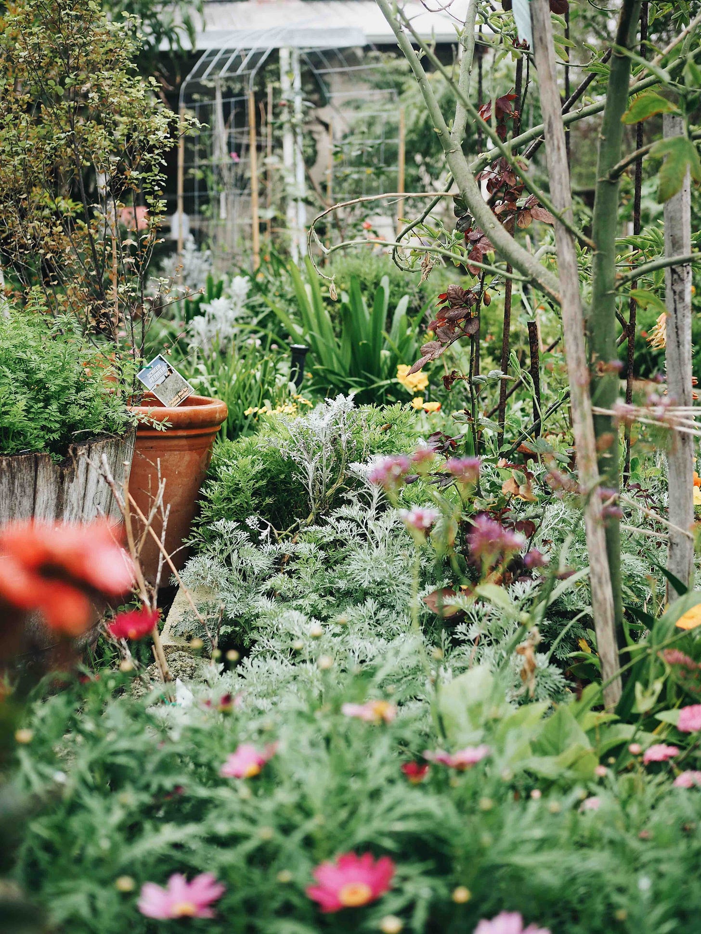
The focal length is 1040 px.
**Question:** Is the breadth of the wooden stake near 254,179 smaller than 6 cm? Reply YES or NO.
**Answer:** YES

**Question:** Please, the length of the terracotta flower pot (centimetres)?
**Answer:** 40 cm

**Question:** what is distance of the terracotta flower pot to the camera
(in centimetres)
**Answer:** 221 cm

